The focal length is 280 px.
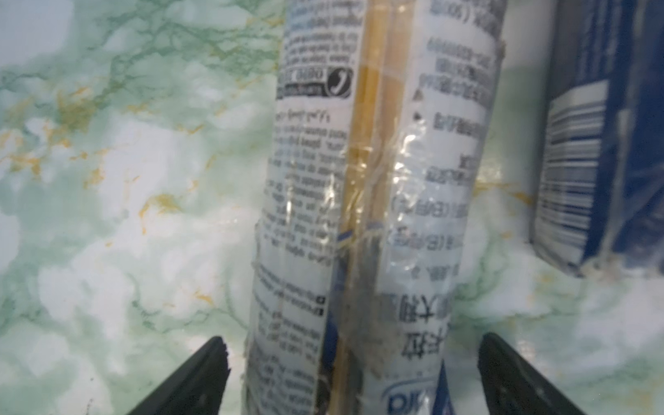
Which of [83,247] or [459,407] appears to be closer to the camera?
[459,407]

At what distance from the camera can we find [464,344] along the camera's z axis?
9.8 centimetres

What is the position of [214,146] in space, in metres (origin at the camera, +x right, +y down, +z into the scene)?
(-0.047, -0.024, 0.115)

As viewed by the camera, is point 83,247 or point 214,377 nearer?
point 214,377

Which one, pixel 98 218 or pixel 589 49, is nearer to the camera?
pixel 589 49

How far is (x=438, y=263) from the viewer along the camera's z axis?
69mm

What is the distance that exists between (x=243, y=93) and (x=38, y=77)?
0.105 m

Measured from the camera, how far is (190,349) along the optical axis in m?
0.130

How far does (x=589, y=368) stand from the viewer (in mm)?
88

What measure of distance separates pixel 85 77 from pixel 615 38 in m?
0.187

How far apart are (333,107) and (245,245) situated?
2.82 inches

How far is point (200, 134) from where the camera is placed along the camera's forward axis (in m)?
0.116

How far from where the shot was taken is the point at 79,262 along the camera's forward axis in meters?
0.142

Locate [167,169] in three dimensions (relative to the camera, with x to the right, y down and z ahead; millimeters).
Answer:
(-70, -16, 123)

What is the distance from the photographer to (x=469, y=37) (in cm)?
6.1

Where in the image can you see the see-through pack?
(363, 167)

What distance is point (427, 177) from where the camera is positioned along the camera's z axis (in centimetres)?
6.6

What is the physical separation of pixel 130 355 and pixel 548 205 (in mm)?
179
